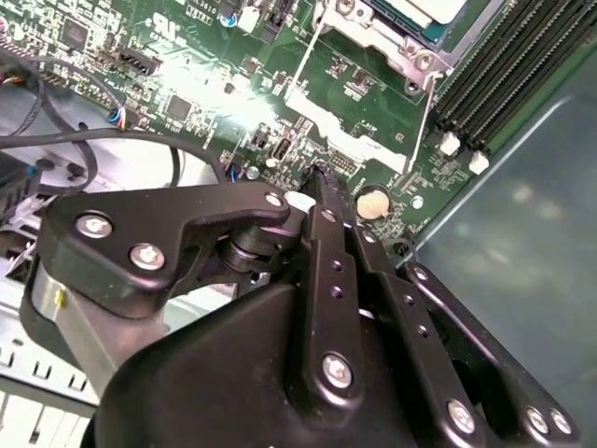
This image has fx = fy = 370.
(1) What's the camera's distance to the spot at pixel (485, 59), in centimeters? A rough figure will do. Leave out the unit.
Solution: 18
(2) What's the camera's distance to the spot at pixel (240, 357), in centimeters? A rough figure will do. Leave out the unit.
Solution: 7
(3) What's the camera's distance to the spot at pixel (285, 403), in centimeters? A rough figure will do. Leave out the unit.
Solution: 6
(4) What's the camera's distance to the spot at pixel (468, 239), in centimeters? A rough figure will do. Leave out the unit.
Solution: 20
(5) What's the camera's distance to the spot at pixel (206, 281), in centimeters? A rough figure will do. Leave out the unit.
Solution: 11
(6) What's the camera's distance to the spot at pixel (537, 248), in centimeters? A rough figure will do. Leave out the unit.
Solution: 16
